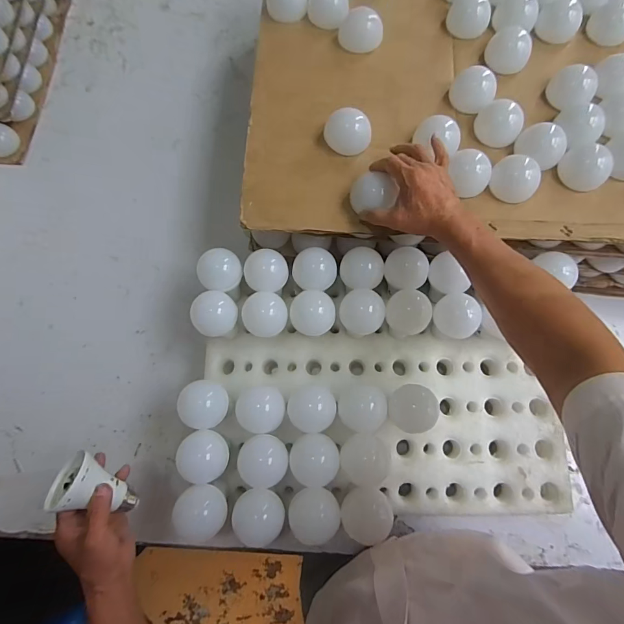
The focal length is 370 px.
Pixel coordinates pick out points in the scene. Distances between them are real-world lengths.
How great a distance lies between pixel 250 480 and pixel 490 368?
1.337 feet

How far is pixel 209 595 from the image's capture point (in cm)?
122.3

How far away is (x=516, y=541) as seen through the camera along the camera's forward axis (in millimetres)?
597

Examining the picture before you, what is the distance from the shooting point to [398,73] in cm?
58.6

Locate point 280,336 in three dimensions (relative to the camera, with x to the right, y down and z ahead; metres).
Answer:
(-0.050, 0.040, 0.600)

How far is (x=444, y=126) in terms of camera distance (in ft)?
1.767

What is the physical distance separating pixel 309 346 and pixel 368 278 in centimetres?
14.5

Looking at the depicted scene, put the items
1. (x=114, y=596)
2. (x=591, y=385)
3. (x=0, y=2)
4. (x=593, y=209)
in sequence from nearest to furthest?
(x=591, y=385) < (x=114, y=596) < (x=593, y=209) < (x=0, y=2)

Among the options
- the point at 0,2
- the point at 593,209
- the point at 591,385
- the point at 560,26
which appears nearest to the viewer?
the point at 591,385

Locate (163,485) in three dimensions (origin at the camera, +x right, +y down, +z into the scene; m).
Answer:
(-0.244, 0.287, 0.614)

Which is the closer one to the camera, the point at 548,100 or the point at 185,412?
the point at 185,412

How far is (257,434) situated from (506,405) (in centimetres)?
38.4

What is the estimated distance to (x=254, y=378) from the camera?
60.3 cm

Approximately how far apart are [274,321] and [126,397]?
1.068 feet

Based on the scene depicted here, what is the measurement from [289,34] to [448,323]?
51.9 centimetres

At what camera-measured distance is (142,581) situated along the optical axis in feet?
3.976

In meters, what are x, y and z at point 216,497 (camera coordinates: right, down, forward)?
(-0.123, 0.242, 0.483)

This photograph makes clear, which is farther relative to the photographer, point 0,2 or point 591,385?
point 0,2

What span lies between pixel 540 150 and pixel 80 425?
846 mm

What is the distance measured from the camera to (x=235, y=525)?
465 millimetres

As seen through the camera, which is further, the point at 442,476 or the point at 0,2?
the point at 0,2

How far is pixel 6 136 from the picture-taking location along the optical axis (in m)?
0.774

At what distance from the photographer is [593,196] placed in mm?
531
